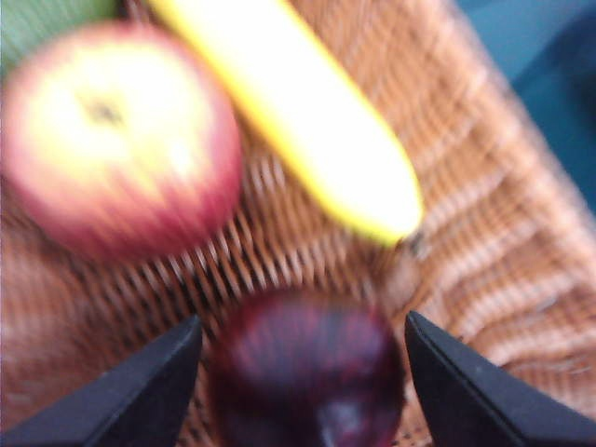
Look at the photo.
closest between the spot at pixel column 523, row 124 and the spot at pixel column 173, row 236 ... The spot at pixel column 173, row 236.
the spot at pixel column 399, row 77 camera range ... 166 millimeters.
the spot at pixel column 132, row 131 depth ... 115 millimeters.
